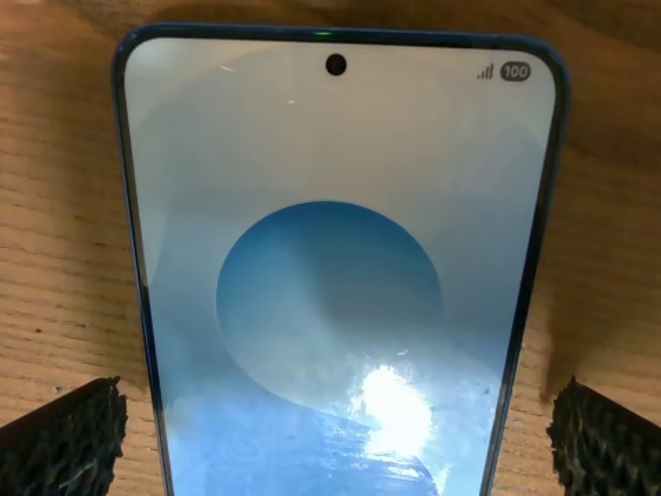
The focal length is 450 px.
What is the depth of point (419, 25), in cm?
7.8
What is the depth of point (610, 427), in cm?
7.7
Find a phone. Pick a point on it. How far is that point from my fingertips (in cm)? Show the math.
Where the fingertips would meet: pixel (337, 407), depth ≈ 9.5 cm
Phone: pixel (340, 150), depth ≈ 7.6 cm
Ahead = object depth - fingertip depth = 7.6 - 9.5 = -1.9 cm
Right of the fingertips ≈ 0.1 cm
Down from the fingertips ≈ -5.0 cm
Straight-line distance = sqrt(ahead^2 + right^2 + down^2) = sqrt((-1.9)^2 + 0.1^2 + (-5.0)^2) = 5.3 cm
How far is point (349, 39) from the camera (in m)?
0.071
